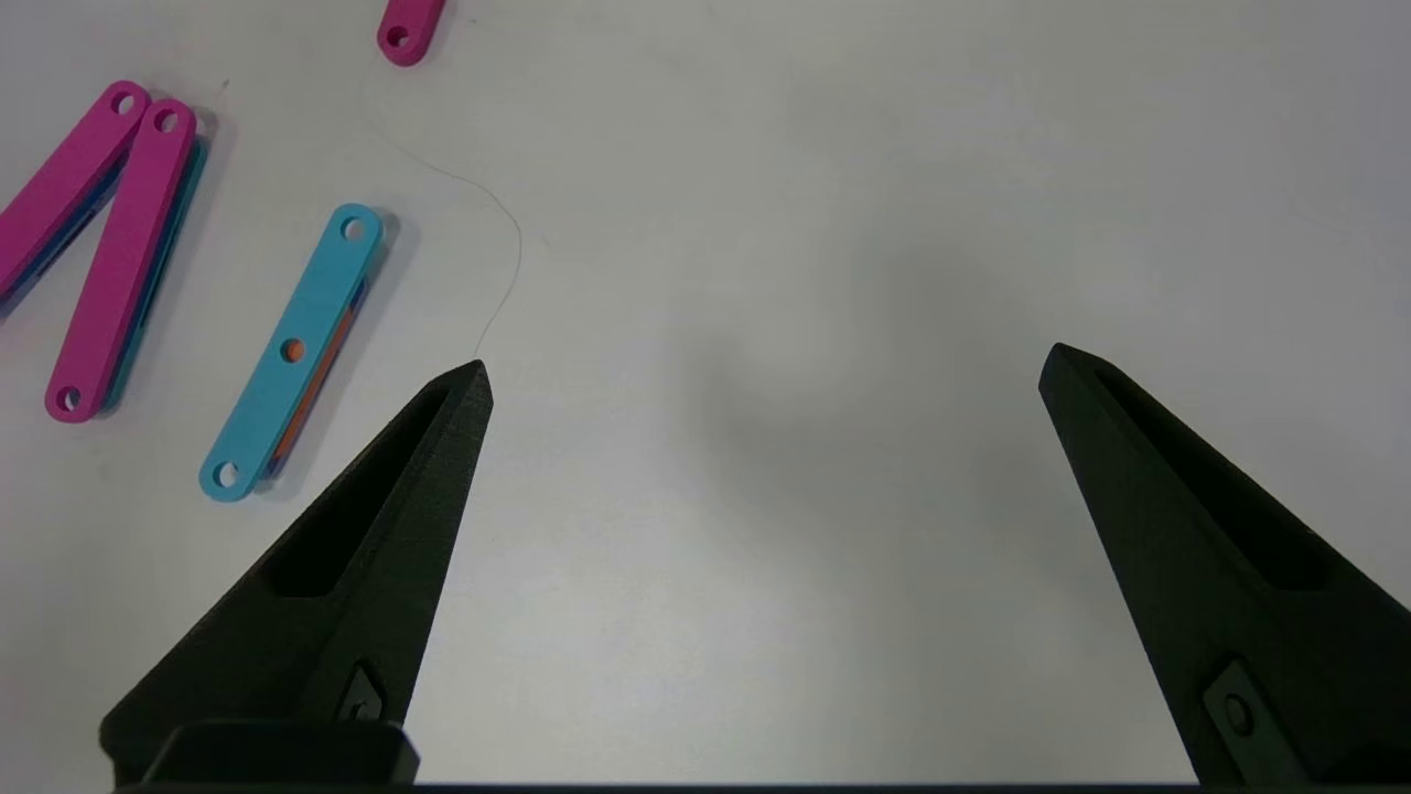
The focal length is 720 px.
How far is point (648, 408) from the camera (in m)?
0.262
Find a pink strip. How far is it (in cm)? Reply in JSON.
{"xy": [90, 351], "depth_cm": 26.6}
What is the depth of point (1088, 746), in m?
0.237
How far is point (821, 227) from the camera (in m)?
0.267
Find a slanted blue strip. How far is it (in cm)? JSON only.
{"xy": [335, 271], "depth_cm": 26.3}
